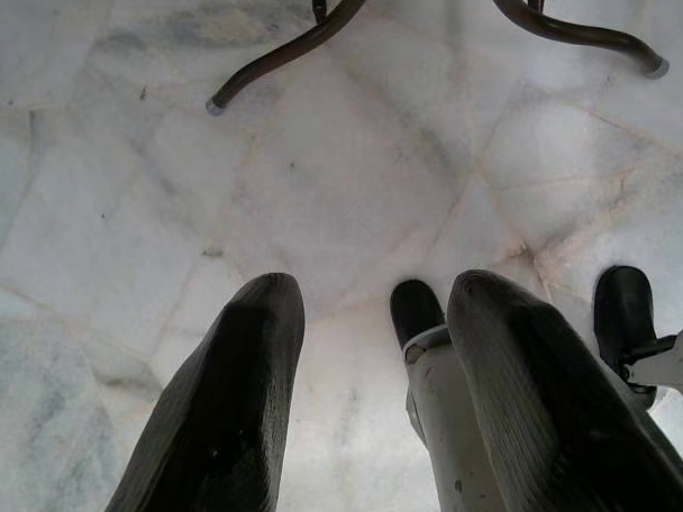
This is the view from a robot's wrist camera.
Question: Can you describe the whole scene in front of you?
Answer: I'm looking down at a floor of irregular white and grey stone pieces with brownish seams. Two curved brown legs, seemingly from a piece of furniture, come in from the top edge. My dark, ridged gripper fingers reach up from the bottom, and near the right one are two rounded black shapes attached to whitish parts.

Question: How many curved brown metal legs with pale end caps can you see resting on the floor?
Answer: I can see two of them.

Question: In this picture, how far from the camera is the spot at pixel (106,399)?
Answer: Measured from the camera, the spot at pixel (106,399) is 72.2 centimeters away.

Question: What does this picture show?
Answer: My two dark gripper fingers are pointing over a pale marble floor, with curved brown metal legs at the top and black-tipped, light-coloured parts at the lower right.

